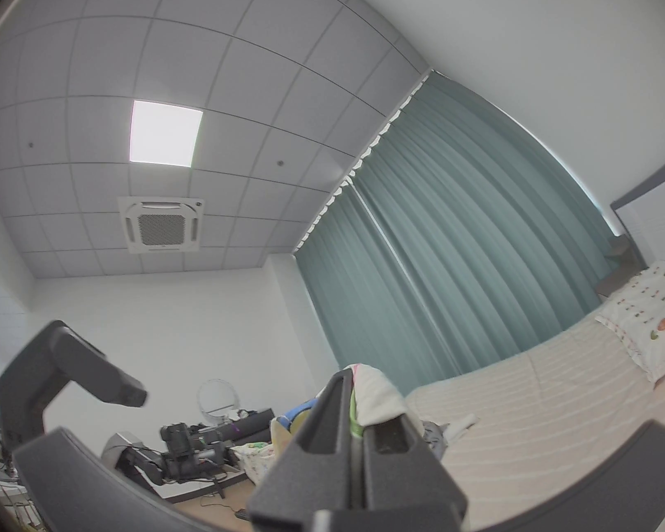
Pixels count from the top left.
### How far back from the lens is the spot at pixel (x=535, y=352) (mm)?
Somewhere near 890 mm.

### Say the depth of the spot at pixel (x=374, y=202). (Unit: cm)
The depth is 232.0 cm.

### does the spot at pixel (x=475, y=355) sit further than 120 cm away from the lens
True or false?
True.

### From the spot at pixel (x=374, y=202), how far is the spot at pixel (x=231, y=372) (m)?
I'd say 2.772 m.

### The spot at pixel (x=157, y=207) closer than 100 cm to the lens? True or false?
False.

